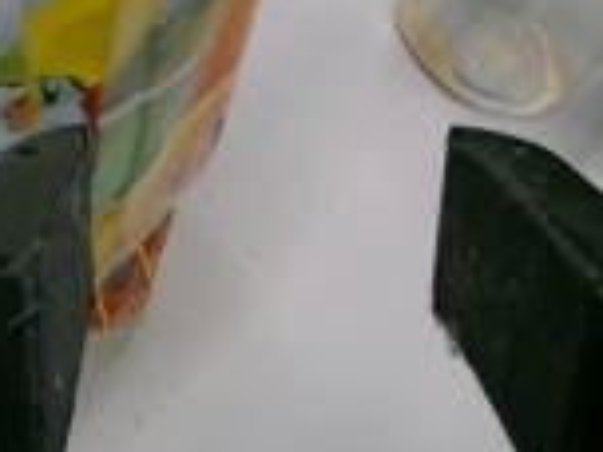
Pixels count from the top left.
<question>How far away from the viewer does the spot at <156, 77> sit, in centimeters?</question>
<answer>16.3 centimeters.</answer>
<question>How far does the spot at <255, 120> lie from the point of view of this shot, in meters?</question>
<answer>0.302 meters.</answer>
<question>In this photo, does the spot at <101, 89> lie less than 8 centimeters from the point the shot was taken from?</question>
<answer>No.</answer>
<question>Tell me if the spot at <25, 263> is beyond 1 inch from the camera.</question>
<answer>Yes.</answer>
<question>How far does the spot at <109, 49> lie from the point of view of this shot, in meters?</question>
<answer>0.149 meters.</answer>
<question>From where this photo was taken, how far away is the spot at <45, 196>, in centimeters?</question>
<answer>8.5 centimeters.</answer>
